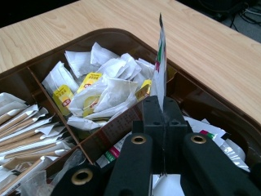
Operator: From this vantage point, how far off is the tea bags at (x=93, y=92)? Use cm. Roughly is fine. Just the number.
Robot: 19
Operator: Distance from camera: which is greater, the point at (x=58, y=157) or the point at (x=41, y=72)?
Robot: point at (x=41, y=72)
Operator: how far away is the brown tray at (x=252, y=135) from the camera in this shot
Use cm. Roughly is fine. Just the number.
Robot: 15
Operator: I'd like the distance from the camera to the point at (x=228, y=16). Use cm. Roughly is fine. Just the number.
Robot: 141
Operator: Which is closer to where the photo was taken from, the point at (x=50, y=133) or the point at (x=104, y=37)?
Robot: point at (x=50, y=133)
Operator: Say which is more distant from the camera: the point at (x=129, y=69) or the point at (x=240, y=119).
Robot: point at (x=129, y=69)
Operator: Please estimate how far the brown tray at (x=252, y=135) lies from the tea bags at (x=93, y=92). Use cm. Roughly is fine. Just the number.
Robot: 16
